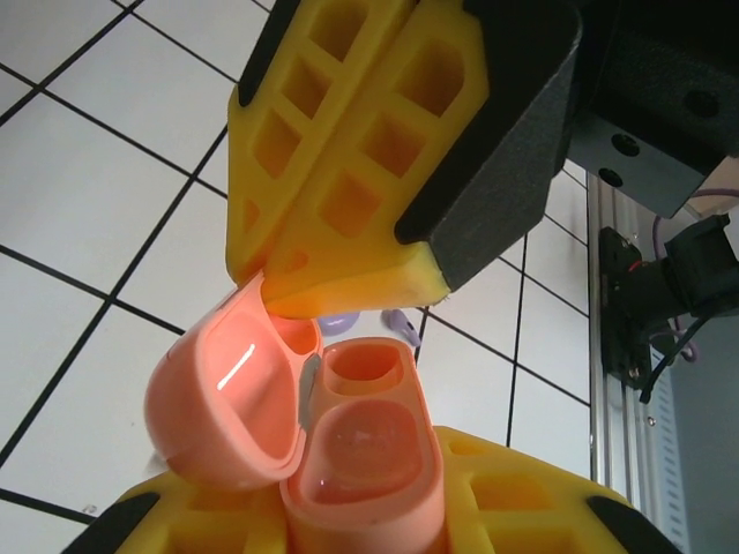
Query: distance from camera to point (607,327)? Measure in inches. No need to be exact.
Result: 19 in
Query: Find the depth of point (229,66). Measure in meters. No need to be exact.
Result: 0.36 m
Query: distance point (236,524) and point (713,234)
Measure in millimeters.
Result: 495 mm
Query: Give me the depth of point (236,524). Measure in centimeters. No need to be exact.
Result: 6 cm
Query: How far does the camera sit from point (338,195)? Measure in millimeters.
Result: 82 mm
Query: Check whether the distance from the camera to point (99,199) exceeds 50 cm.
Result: no
